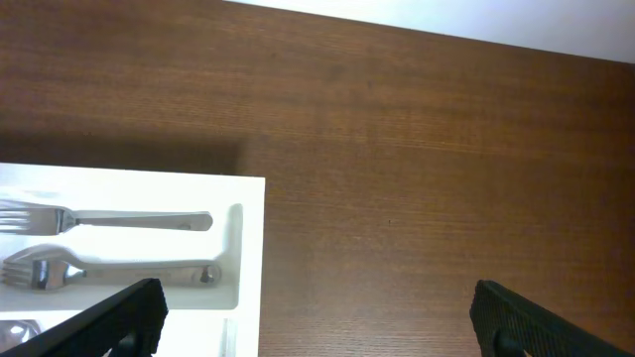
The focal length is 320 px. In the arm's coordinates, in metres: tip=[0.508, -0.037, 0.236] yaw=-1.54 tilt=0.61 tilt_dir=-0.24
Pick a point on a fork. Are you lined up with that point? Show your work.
Fork: pixel (43, 268)
Spot straight below the gripper: (272, 247)
Offset right in the picture ≈ -0.208 m
Offset up in the picture ≈ -0.018 m
Picture right, in the arm's axes = (cos(yaw), sin(yaw)) = (cos(-1.54), sin(-1.54)) = (0.031, -1.000)
Picture up, in the arm's axes = (-sin(yaw), cos(yaw)) = (1.000, 0.031)
Move = offset right * picture right + offset up * picture up = -0.208 * (0.031, -1.000) + (-0.018) * (1.000, 0.031) = (-0.024, 0.207) m
Goal = tip + move = (0.508, -0.037) + (-0.024, 0.207) = (0.484, 0.170) m
Length of the move = sqrt((-0.024)^2 + 0.207^2) = 0.208 m
Lined up (within 0.02 m)? 0.208 >= 0.02, so no
